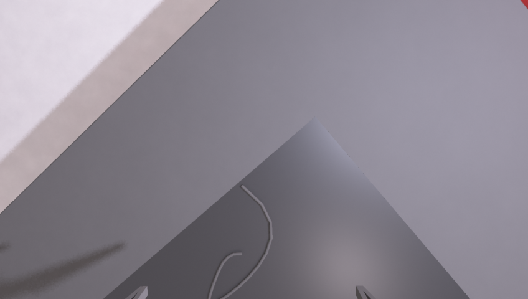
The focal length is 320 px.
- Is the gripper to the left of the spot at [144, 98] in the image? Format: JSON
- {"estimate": false}
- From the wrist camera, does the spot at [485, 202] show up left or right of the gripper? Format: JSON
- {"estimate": "right"}
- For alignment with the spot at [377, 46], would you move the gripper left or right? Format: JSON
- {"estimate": "right"}
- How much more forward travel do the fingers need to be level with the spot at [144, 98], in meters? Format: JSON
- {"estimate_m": 0.268}
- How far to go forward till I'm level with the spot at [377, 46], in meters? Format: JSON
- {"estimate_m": 0.269}
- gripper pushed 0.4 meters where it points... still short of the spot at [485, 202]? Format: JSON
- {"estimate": false}
